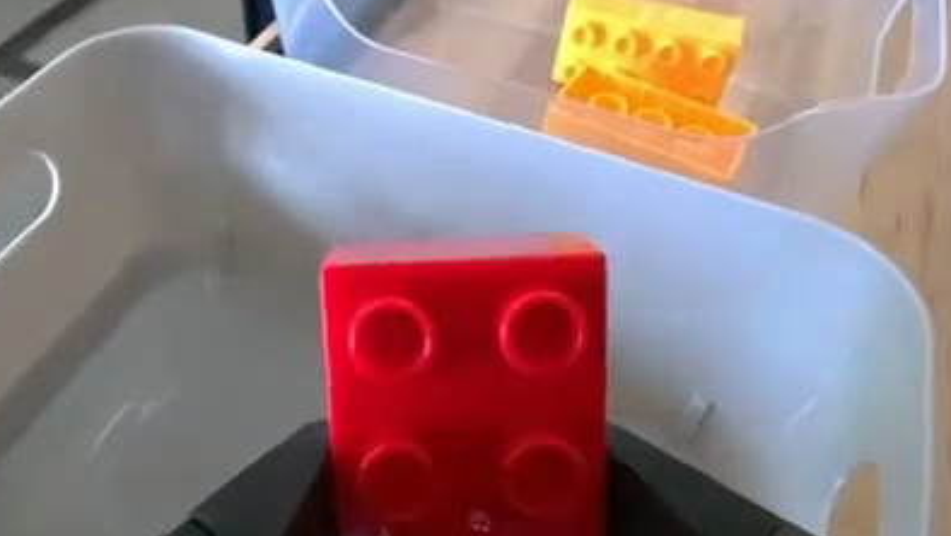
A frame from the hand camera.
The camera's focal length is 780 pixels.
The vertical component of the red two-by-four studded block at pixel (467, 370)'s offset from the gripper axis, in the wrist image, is 2.1 cm up.
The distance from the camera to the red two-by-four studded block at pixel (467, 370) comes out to 8.8 cm.
